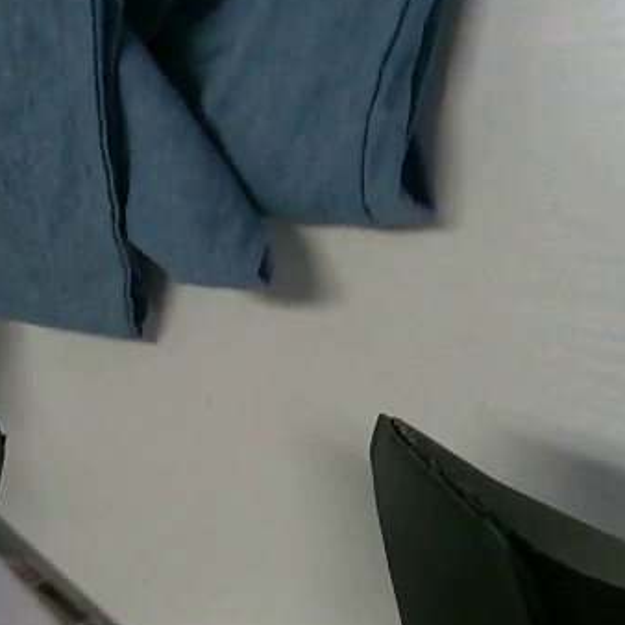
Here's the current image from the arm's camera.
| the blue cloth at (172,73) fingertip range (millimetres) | 159 |
